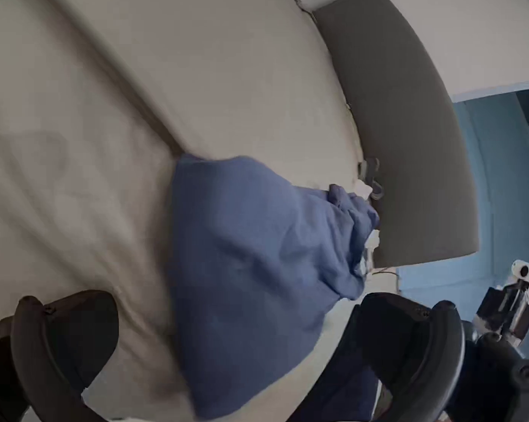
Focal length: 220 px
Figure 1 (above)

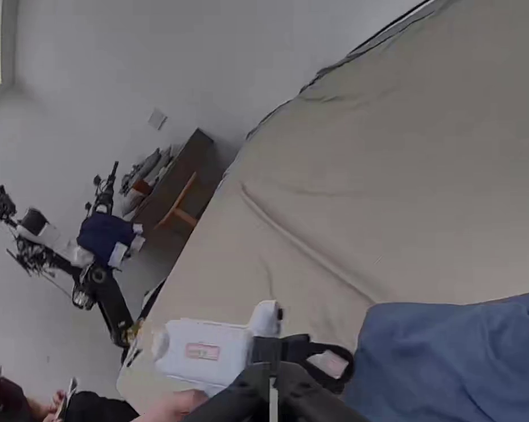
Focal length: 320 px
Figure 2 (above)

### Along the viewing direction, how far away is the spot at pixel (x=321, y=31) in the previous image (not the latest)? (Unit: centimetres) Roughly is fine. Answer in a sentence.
The depth of the spot at pixel (x=321, y=31) in the previous image (not the latest) is 90 centimeters.

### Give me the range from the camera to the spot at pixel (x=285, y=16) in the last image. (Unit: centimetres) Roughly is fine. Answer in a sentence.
From where the picture was taken, the spot at pixel (x=285, y=16) in the last image is about 125 centimeters away.

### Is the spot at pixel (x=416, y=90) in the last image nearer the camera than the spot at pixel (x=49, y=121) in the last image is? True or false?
true

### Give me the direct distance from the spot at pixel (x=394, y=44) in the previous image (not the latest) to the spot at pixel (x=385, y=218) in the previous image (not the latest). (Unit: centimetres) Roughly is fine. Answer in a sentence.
The direct distance between the spot at pixel (x=394, y=44) in the previous image (not the latest) and the spot at pixel (x=385, y=218) in the previous image (not the latest) works out to 82 centimeters.

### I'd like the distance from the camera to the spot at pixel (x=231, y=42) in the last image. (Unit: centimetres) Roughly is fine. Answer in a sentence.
From the lens, the spot at pixel (x=231, y=42) in the last image is about 144 centimeters away.

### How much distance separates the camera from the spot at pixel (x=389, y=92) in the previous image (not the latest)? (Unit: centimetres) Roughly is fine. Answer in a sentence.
The z-distance from the camera to the spot at pixel (x=389, y=92) in the previous image (not the latest) is 76 centimeters.

